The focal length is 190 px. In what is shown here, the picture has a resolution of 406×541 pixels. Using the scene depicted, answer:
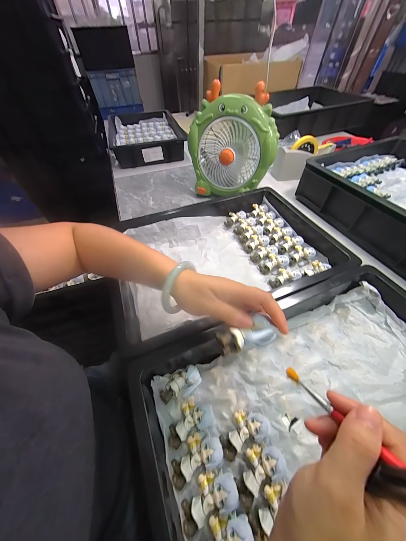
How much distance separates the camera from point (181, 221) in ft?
1.565

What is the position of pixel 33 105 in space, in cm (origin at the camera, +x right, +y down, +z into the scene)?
(-72.7, -70.9, 83.3)

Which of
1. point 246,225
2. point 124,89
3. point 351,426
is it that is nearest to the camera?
point 351,426

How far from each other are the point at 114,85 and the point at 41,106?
115.4 cm

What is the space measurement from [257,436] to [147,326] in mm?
203

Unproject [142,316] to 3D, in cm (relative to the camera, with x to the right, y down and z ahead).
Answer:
(-10.1, 7.8, 32.6)

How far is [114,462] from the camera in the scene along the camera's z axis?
0.276 m

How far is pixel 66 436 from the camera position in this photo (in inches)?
7.18

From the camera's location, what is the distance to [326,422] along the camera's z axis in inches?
5.51

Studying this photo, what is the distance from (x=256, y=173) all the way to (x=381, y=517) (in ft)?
2.011

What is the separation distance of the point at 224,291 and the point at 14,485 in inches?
8.64

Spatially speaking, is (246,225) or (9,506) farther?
(246,225)

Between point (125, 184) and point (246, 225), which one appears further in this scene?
point (125, 184)

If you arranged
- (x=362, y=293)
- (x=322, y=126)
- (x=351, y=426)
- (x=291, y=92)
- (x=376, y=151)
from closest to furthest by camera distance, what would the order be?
1. (x=351, y=426)
2. (x=362, y=293)
3. (x=376, y=151)
4. (x=322, y=126)
5. (x=291, y=92)

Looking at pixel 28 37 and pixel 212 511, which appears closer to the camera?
pixel 212 511

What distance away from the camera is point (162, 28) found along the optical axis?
1.665 metres

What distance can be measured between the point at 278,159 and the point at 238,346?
771 mm

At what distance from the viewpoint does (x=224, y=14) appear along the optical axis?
5.790 feet

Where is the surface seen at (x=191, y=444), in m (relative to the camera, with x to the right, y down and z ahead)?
(-0.015, 0.212, 0.236)

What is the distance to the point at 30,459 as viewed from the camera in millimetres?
155

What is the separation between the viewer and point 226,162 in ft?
1.837

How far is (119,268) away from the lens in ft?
0.934

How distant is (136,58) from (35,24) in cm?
186.4
